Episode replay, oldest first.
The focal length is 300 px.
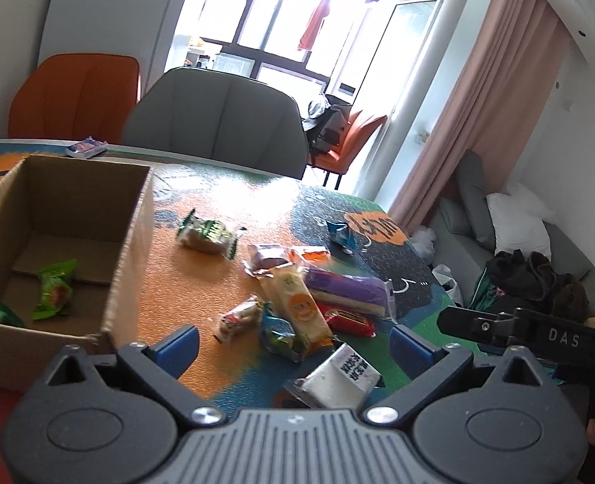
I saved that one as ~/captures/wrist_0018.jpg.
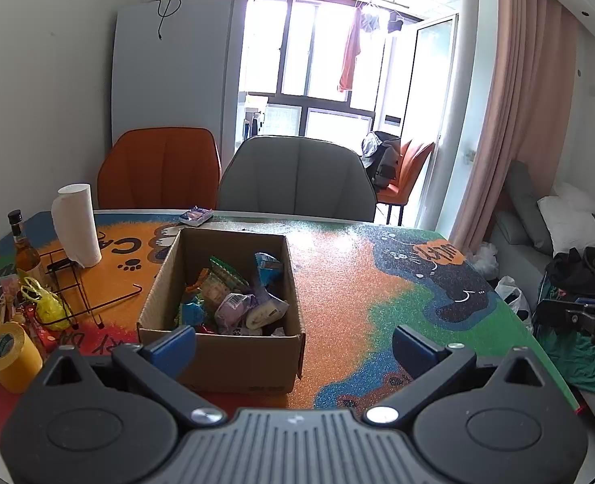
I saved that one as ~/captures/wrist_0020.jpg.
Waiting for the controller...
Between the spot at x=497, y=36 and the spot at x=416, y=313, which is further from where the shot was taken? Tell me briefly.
I think the spot at x=497, y=36.
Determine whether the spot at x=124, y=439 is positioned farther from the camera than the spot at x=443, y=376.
No
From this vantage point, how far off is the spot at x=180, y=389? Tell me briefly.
Close to 6.7 cm.
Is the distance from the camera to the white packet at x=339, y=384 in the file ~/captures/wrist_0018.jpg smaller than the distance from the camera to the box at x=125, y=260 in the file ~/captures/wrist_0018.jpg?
No
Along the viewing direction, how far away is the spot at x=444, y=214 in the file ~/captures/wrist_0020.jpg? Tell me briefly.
Its depth is about 198.7 cm.
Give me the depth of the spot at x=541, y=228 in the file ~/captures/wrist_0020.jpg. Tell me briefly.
154.7 cm, roughly.
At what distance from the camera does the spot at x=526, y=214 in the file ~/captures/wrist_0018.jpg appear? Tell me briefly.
Estimated at 156.6 cm.
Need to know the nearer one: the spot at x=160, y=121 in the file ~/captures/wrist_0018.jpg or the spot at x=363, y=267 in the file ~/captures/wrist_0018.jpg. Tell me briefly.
The spot at x=363, y=267 in the file ~/captures/wrist_0018.jpg is in front.
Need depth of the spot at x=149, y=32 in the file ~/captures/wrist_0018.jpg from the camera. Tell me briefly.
Maybe 68.4 cm.
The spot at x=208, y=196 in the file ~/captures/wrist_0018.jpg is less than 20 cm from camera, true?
No
